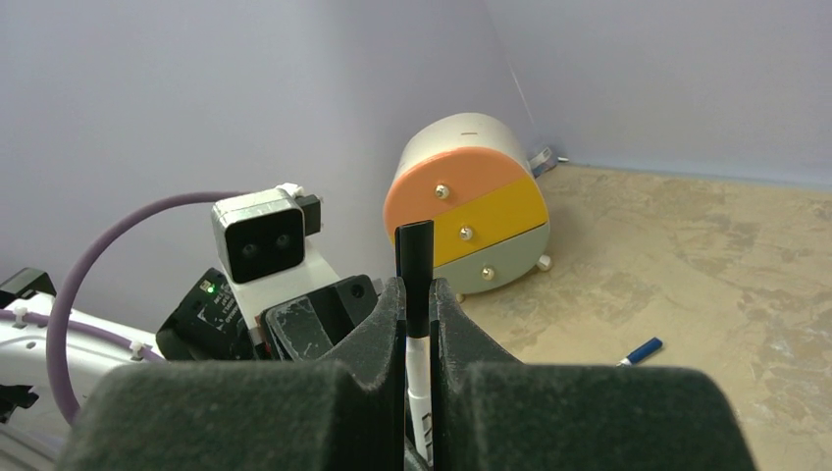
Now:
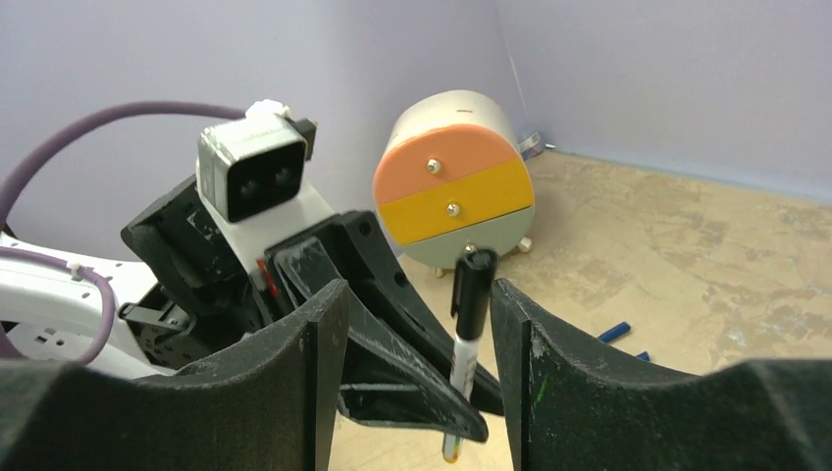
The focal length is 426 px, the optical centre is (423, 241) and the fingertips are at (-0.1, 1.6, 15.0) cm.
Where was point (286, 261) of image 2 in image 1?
[272, 315]
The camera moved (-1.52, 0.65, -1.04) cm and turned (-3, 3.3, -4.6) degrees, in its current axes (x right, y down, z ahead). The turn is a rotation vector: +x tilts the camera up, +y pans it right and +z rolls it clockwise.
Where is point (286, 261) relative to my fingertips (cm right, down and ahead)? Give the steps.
Same point in image 1: (272, 315)
Lens distortion: small
With the camera's turn undone = (272, 315) rotated by (3, -3.3, 4.6) degrees = (240, 280)
Disparity in x = 240 - 286 = -46 px
Pixels from centre = 240 - 423 = -183 px
Depth = (focal length × move right - pixels from centre × move ahead) / disparity = (426 × (-1.52) - (-183) × (-1.04)) / (-46) = (-647.52 - 190.32) / (-46) = -837.84 / (-46) = 18.2 cm
Right of the camera = (x - centre x) × depth / focal length = (286 - 423) × 18.2 / 426 = -5.9 cm
Down from the camera = (y - centre y) × depth / focal length = (261 - 241) × 18.2 / 426 = 0.9 cm
Offset = (right, down, depth) - fingertips = (-5.9, 0.9, 18.2) - (-0.1, 1.6, 15.0) = (-5.8, -0.7, 3.2) cm
If I closed now, would that point be between the fingertips? no
